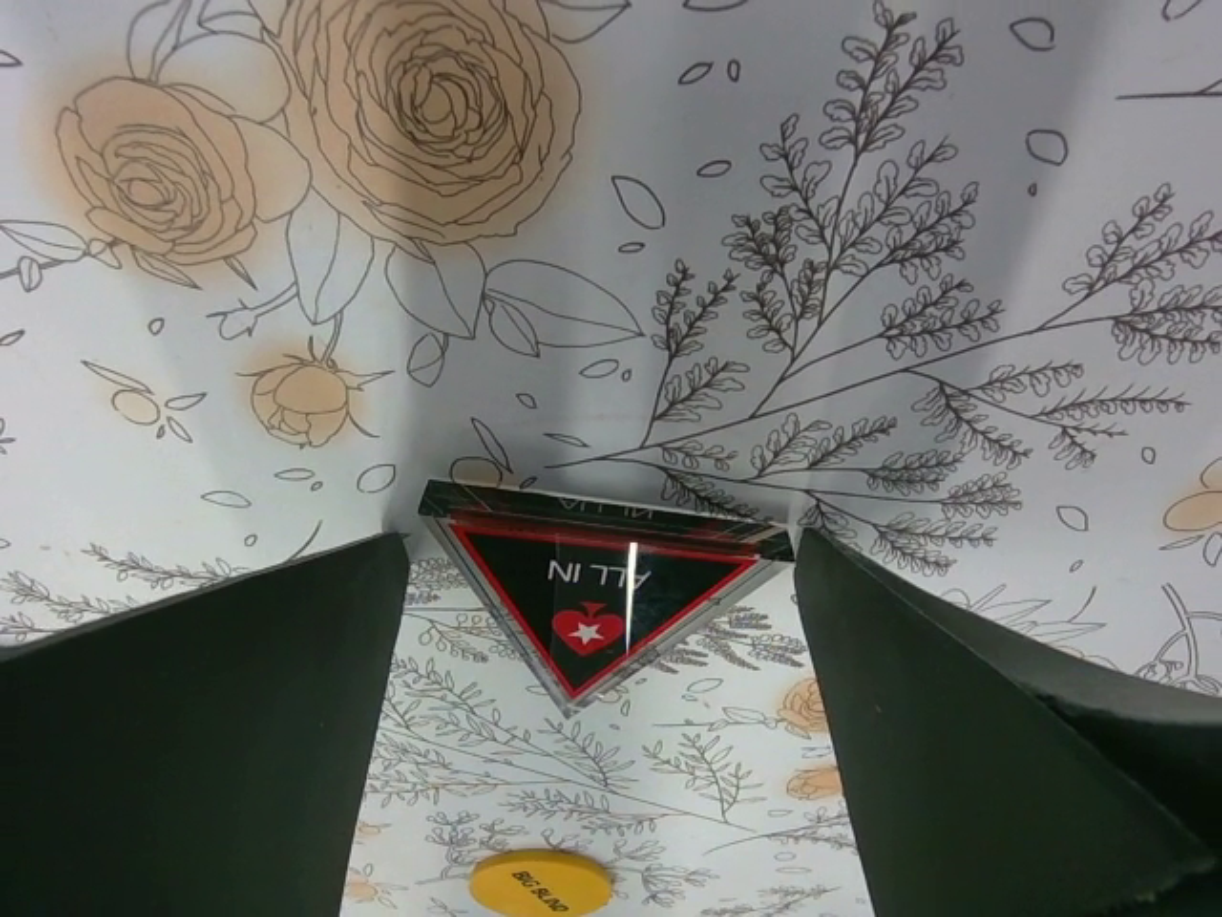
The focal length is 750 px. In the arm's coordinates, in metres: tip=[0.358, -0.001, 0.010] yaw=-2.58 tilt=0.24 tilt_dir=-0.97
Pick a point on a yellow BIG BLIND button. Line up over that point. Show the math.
Yellow BIG BLIND button: at (524, 883)
Spot straight below the gripper: (597, 549)
Error right in the image: about -0.027 m
Error up in the image: about -0.157 m
Image right, in the arm's axes = (cos(yaw), sin(yaw)) = (cos(-2.58), sin(-2.58)) = (-0.846, -0.533)
Image up, in the arm's axes = (-sin(yaw), cos(yaw)) = (0.533, -0.846)
Move = error right * image right + error up * image up = -0.027 * (-0.846, -0.533) + (-0.157) * (0.533, -0.846) = (-0.061, 0.147) m
New position = tip + move = (0.358, -0.001) + (-0.061, 0.147) = (0.297, 0.146) m
Length of the move = sqrt((-0.061)^2 + 0.147^2) = 0.159 m
Lined up already (within 0.02 m)? 0.159 >= 0.02, so no
